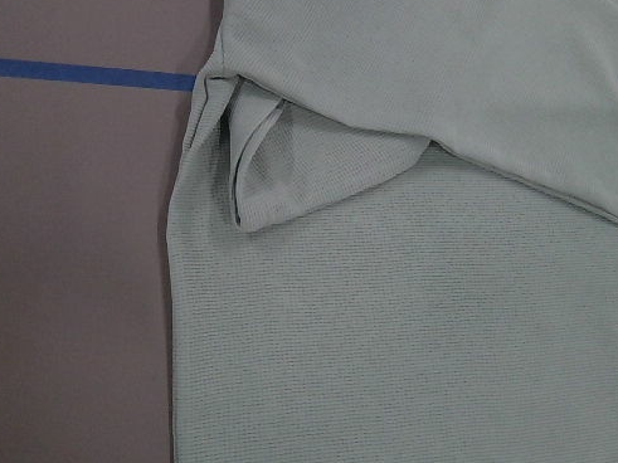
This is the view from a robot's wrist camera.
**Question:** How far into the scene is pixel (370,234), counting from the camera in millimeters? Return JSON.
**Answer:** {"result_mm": 330}

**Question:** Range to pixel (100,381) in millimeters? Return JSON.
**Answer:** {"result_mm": 283}

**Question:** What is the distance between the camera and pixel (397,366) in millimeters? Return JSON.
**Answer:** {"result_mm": 319}

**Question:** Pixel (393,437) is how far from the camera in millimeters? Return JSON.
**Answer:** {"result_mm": 311}

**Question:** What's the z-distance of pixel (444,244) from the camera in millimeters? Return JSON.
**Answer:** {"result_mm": 340}

